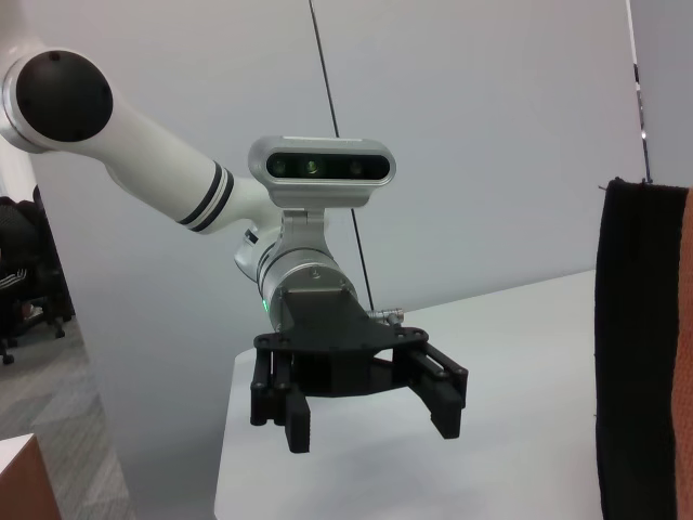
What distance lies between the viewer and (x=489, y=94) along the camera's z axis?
0.849 metres

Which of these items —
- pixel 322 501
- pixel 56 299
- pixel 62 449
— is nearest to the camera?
pixel 322 501

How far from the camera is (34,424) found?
2.697m

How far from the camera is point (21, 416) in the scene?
2819 mm

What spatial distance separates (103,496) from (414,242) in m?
1.537

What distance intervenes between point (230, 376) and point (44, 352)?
3342 millimetres

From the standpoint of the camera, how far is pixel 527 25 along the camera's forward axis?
837mm

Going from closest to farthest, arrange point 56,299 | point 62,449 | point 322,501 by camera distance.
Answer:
point 322,501 → point 62,449 → point 56,299

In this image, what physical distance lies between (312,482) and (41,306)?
13.462ft

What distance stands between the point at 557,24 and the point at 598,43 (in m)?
0.060

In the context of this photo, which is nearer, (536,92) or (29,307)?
(536,92)

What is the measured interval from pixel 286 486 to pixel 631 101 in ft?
2.227

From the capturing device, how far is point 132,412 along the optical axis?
87.4 centimetres

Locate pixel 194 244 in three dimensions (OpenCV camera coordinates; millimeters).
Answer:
(-204, -22, 842)

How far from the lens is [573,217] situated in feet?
2.930

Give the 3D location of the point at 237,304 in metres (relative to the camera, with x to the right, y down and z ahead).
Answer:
(-0.153, 0.057, 0.862)

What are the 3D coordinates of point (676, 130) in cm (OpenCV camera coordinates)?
(39.3, -16.0, 80.7)

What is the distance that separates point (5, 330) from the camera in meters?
4.015

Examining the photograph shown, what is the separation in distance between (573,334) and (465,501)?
12.06 inches

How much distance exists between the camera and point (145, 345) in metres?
0.858

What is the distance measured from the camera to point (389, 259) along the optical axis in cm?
87.9

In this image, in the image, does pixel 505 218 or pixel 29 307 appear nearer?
pixel 505 218

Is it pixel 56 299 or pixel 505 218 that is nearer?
pixel 505 218
